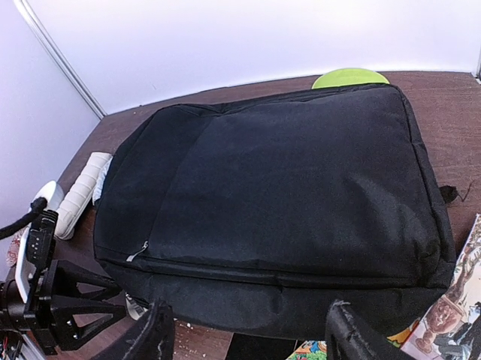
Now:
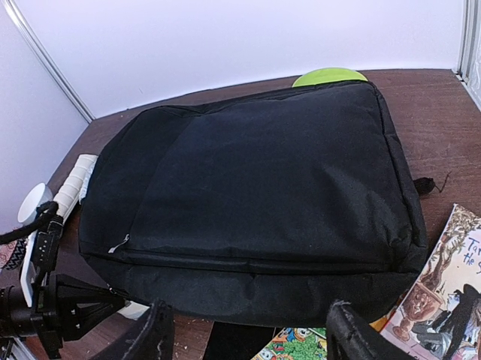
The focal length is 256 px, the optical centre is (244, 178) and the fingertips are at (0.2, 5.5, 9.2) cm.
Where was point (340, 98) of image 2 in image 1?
[366, 103]
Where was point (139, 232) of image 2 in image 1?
[159, 239]
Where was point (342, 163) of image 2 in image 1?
[372, 173]
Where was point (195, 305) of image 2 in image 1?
[219, 317]
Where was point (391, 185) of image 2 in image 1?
[421, 197]
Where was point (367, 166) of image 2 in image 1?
[396, 176]
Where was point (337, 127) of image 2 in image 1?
[365, 134]
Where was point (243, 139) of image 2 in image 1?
[268, 144]
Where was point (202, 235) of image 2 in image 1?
[227, 246]
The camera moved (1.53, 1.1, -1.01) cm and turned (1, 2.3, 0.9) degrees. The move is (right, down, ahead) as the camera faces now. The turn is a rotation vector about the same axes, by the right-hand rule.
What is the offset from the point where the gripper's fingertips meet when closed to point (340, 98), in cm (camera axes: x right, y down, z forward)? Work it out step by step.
Same point in image 1: (366, 103)
Lens distortion: too large to triangulate
Depth by eye ≈ 28.1 cm
Right of the camera ≈ 11.5 cm
Down from the camera ≈ -9.6 cm
Offset = (right, down, depth) − fingertips = (11.5, -9.6, 28.1) − (0.2, 5.5, 9.2) = (11.3, -15.1, 18.9) cm
If I closed now, would that point be between the fingertips? no
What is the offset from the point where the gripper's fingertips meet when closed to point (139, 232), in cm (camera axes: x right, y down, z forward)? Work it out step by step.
Same point in image 1: (159, 239)
Lens distortion: small
Without the rotation = (159, 239) rotated by (-1, -2.3, -0.9) degrees = (148, 246)
Parallax in y = 246 − 232 = 14 px
Pixels from centre = 246 − 178 = 68 px
Depth = (focal length × move down − pixels from centre × move ahead) / parallax = (256 × 1.1 − 68 × (-1.01)) / 14 = (281.6 − (-68.68)) / 14 = 350.28 / 14 = 25.0 cm
Right of the camera ≈ -11.1 cm
Down from the camera ≈ 5.7 cm
Offset = (right, down, depth) − fingertips = (-11.1, 5.7, 25.0) − (0.2, 5.5, 9.2) = (-11.3, 0.2, 15.8) cm
If I closed now, would that point be between the fingertips? no
